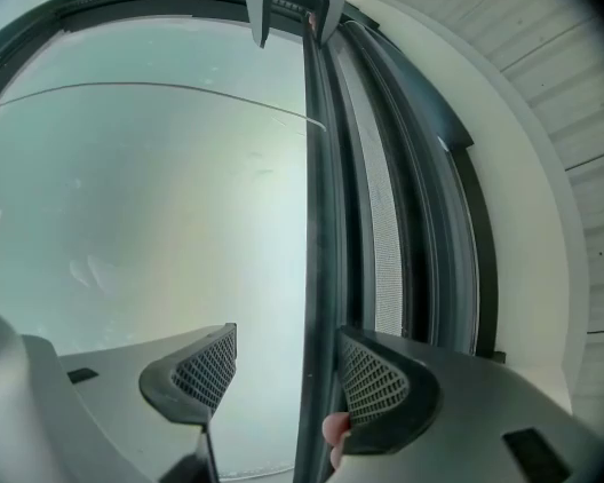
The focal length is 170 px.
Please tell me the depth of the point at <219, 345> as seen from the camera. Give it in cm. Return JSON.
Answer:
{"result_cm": 7.4}
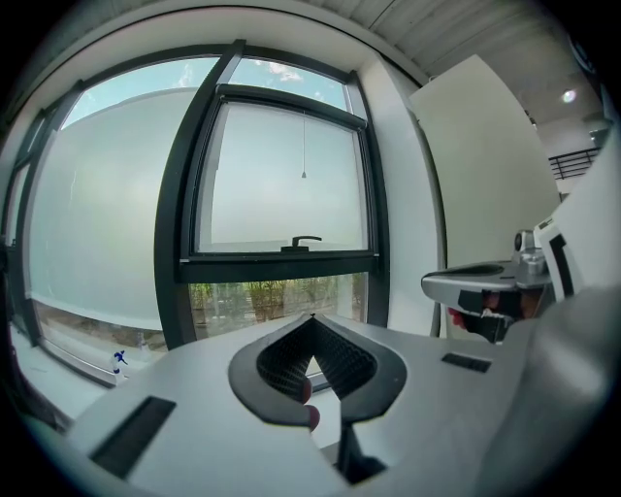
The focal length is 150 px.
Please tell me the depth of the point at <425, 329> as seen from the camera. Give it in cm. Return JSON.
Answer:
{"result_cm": 47.7}
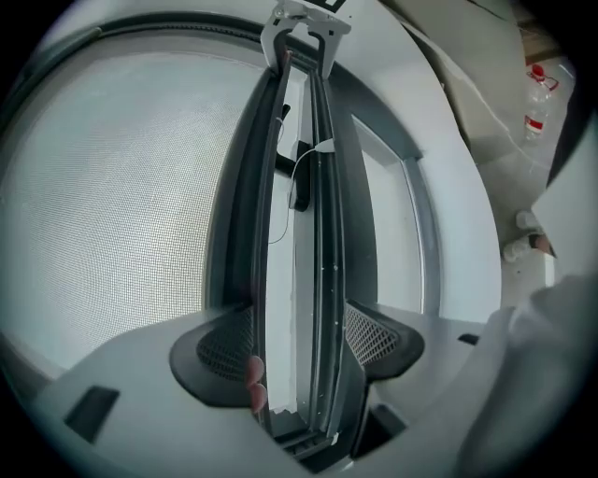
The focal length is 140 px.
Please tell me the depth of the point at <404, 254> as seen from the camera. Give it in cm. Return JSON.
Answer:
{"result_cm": 46.9}
